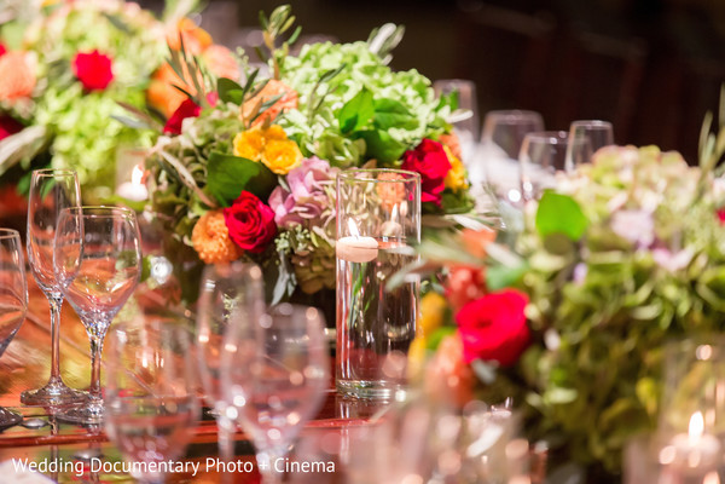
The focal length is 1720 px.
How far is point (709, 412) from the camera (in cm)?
122.4
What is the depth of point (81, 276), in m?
1.54
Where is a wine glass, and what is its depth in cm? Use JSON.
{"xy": [40, 261], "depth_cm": 159.0}
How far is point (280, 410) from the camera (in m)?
1.26
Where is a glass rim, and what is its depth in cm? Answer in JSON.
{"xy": [377, 171], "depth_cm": 158.8}
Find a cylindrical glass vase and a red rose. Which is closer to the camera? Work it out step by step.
Cylindrical glass vase: pixel (370, 281), depth ~ 156.9 cm
Red rose: pixel (494, 327), depth ~ 125.4 cm
Compare the depths: 125.4 < 156.9
Closer to the camera: red rose
